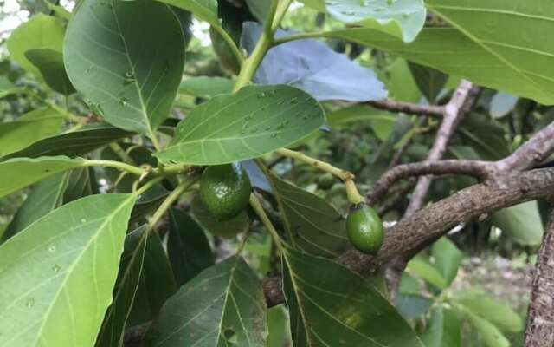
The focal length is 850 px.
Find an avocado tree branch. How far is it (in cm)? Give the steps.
Position in the image: (444, 137)
Edges: (408, 215), (468, 81)
Span in pixels = sqrt((468 - 408)**2 + (215 - 81)**2) = 147 px
Actual span ~ 13.3 cm
Depth = focal length * actual span / span in pixels = 850 * 13.3 / 147 = 76.9 cm
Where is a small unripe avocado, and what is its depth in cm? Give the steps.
Position in the image: (225, 190)
Edges: (223, 219), (227, 164)
Span in pixels = sqrt((227 - 223)**2 + (219 - 164)**2) = 55 px
Actual span ~ 3.0 cm
Depth = focal length * actual span / span in pixels = 850 * 3.0 / 55 = 46.4 cm
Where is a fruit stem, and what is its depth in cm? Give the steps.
Position in the image: (317, 164)
Edges: (277, 149), (353, 179)
Span in pixels = sqrt((353 - 277)**2 + (179 - 149)**2) = 82 px
Actual span ~ 4.8 cm
Depth = focal length * actual span / span in pixels = 850 * 4.8 / 82 = 49.8 cm
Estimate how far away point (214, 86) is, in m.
0.622
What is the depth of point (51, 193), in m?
0.568
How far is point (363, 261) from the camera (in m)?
0.522
